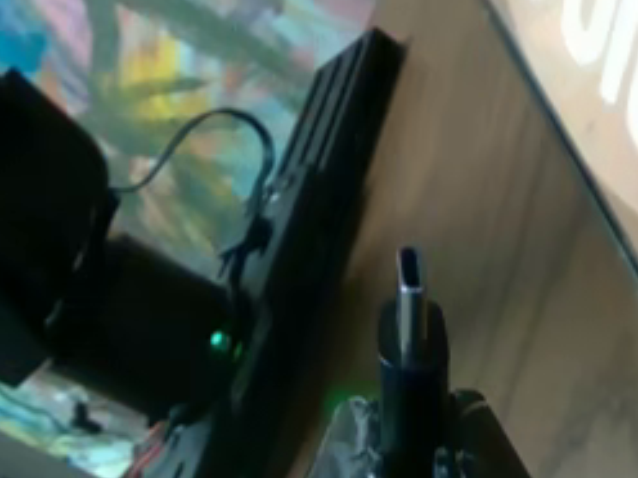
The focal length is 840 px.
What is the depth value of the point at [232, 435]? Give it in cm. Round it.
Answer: 34 cm
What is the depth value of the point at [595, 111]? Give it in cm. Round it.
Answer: 6 cm
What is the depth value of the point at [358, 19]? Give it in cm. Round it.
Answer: 98 cm
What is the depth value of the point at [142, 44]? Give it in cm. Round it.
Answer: 116 cm
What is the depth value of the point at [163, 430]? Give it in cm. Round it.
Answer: 36 cm
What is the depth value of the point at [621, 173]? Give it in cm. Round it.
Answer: 6 cm
